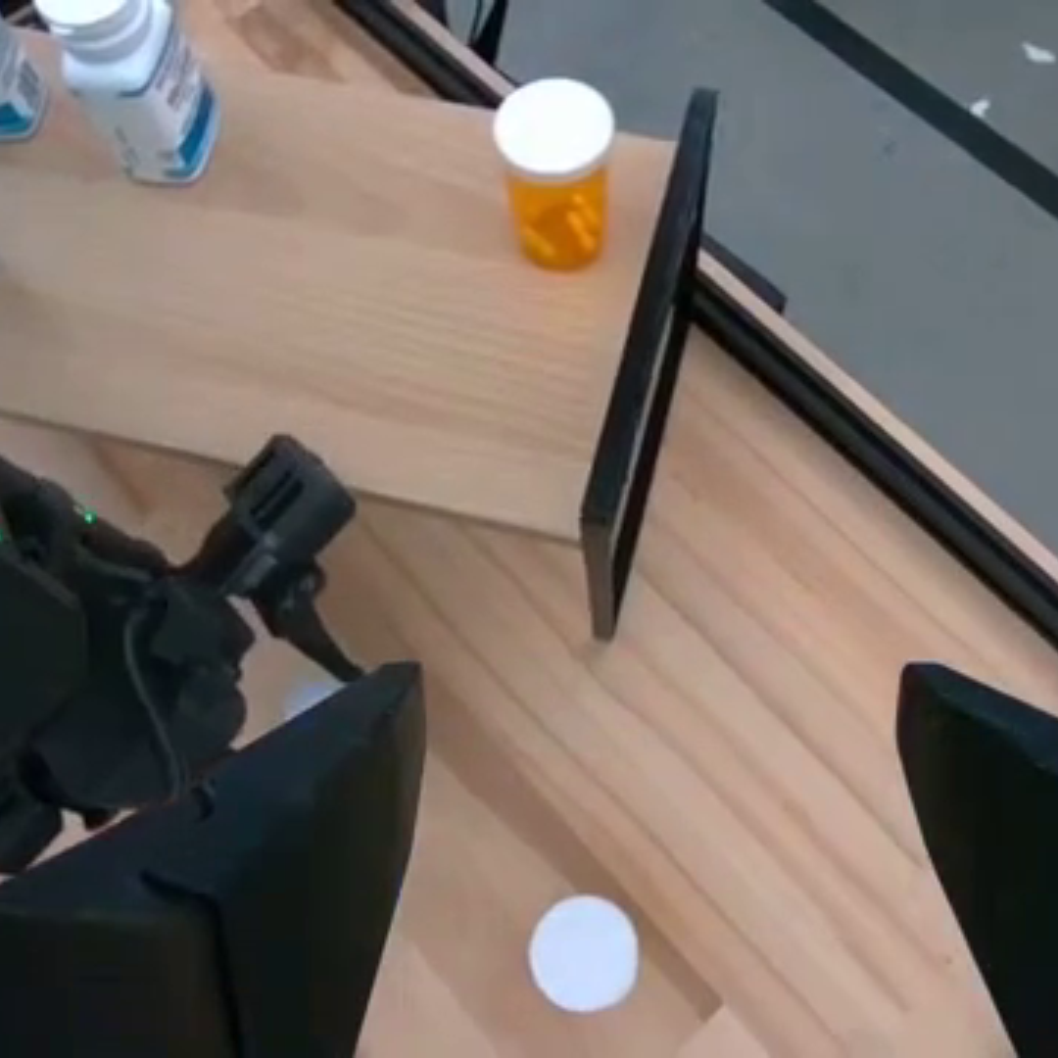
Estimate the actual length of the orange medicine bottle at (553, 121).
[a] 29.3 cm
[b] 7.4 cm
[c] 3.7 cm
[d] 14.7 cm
[b] 7.4 cm
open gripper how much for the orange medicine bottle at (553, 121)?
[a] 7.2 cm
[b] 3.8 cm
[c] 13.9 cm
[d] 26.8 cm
[b] 3.8 cm
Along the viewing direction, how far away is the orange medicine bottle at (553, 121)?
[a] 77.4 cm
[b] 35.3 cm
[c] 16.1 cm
[b] 35.3 cm
